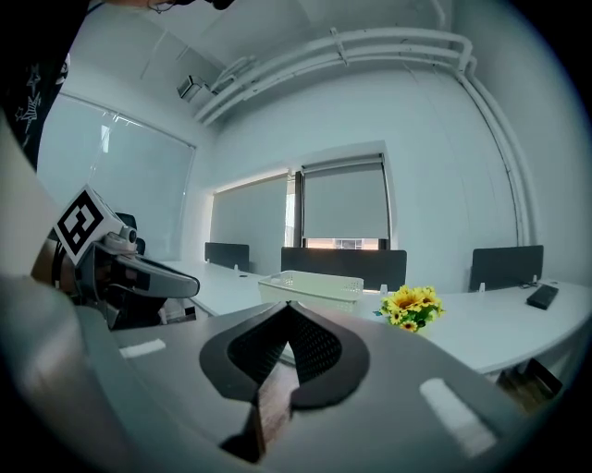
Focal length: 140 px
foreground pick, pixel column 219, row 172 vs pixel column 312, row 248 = pixel column 312, row 248
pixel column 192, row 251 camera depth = 162.6 centimeters
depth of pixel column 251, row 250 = 139.7 centimeters
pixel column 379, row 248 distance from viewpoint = 99.6 centimeters
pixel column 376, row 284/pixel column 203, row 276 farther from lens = pixel column 203, row 276
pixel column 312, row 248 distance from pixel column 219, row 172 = 159.1 centimeters
